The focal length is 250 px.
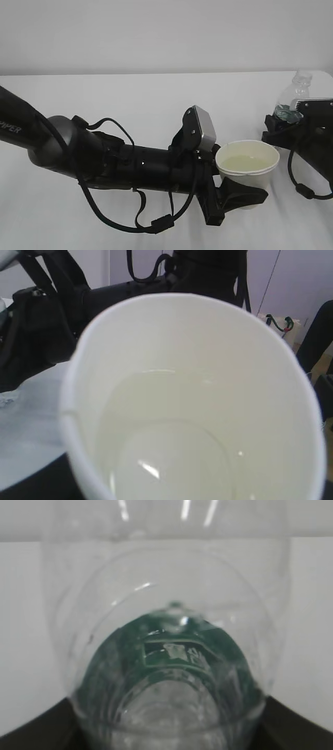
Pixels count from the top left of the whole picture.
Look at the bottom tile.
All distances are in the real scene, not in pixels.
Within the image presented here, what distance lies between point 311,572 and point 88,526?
30.3 cm

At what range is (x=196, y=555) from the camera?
0.334 m

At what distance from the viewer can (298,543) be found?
13.22 inches

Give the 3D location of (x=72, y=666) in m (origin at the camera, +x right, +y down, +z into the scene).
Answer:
(-0.074, 0.039, 0.199)

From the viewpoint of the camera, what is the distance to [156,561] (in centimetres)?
32.8

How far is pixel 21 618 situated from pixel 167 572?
162 millimetres

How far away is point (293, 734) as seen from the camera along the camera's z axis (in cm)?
6.4

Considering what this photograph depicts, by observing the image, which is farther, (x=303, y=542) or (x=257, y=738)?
(x=303, y=542)

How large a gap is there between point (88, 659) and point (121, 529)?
0.240 meters

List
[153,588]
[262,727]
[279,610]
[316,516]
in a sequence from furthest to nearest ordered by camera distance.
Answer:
1. [316,516]
2. [153,588]
3. [279,610]
4. [262,727]

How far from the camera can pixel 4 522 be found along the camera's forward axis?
391 millimetres

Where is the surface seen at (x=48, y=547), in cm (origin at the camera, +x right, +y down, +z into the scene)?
(-17.2, -9.8, 37.1)

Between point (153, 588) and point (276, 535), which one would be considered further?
point (276, 535)

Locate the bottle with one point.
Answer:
(171,593)

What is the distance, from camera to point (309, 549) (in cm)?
32.2

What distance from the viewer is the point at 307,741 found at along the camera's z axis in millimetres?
60

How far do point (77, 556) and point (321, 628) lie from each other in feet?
0.978

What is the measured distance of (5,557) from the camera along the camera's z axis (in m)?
0.355
